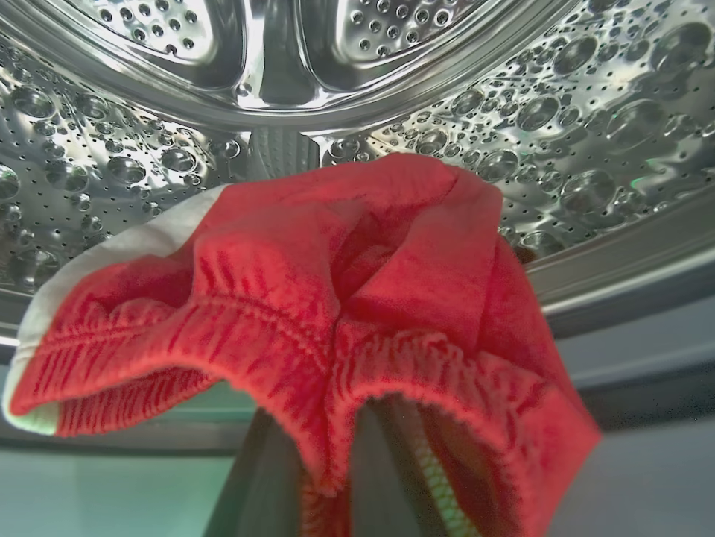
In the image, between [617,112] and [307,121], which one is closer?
[617,112]

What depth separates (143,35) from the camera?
0.929 ft

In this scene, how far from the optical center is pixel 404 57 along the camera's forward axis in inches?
12.40

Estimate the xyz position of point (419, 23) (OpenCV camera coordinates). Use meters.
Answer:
(0.049, -0.196, 0.301)

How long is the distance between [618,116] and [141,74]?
1.179ft

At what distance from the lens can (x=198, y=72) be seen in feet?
1.018

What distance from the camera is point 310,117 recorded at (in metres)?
0.333

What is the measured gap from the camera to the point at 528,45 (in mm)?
276

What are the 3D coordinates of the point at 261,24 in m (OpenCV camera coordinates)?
(-0.077, -0.197, 0.289)

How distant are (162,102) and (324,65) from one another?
0.144 meters

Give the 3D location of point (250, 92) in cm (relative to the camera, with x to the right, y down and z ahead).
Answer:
(-9.6, -15.9, 32.4)

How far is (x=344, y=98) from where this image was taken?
0.330 m

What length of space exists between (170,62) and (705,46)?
0.367 metres

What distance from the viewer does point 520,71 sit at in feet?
0.912

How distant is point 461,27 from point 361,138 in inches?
4.48

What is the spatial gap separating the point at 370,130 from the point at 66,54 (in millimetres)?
255

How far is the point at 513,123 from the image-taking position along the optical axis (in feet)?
0.917

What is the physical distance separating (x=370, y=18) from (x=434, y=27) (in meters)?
0.053

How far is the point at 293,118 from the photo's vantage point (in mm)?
333
